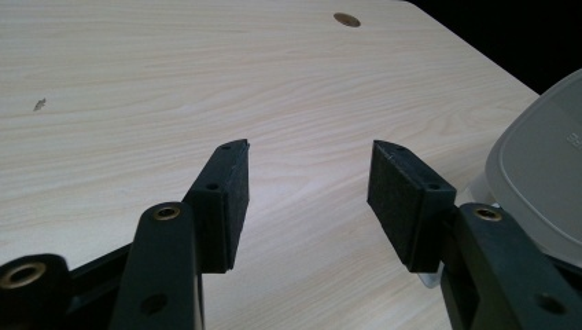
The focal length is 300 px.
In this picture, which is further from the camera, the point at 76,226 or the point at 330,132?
the point at 330,132

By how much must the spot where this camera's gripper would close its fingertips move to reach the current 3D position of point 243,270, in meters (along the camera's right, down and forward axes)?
(-0.042, 0.070, 0.092)

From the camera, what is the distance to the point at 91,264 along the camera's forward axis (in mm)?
68

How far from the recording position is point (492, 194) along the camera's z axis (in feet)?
0.59

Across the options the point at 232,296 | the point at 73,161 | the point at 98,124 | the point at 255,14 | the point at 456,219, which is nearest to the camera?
the point at 456,219

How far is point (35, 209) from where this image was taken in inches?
7.69

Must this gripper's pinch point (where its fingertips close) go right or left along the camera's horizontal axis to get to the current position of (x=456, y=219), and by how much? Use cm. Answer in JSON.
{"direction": "right", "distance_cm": 3.2}

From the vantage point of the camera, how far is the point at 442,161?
33.1 centimetres

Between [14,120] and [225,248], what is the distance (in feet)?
0.84

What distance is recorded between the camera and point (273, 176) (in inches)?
10.27

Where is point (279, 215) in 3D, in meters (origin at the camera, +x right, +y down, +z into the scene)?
(-0.009, 0.040, 0.238)

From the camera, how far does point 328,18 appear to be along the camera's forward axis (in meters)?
0.50

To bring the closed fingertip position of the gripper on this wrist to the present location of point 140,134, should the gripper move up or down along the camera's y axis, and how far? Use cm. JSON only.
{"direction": "up", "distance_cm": 2.9}

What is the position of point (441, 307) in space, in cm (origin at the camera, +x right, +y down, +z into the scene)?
(11.2, 10.6, 22.1)

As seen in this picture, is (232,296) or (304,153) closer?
(232,296)

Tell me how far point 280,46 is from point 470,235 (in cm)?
38.5

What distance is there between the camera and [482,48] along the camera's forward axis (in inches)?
27.05

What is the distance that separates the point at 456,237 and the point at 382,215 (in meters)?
0.03

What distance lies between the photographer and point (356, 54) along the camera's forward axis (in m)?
0.44

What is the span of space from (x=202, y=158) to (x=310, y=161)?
0.323 ft

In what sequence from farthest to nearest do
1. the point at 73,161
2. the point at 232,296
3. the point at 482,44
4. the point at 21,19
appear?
1. the point at 482,44
2. the point at 21,19
3. the point at 73,161
4. the point at 232,296

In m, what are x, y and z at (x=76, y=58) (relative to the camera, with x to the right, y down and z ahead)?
(-0.214, -0.106, 0.295)

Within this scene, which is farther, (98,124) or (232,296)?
(98,124)

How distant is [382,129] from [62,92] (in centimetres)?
31.8

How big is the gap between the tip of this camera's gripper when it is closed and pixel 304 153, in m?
0.18

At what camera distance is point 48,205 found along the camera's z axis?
0.653ft

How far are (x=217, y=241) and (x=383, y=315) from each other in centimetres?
17.3
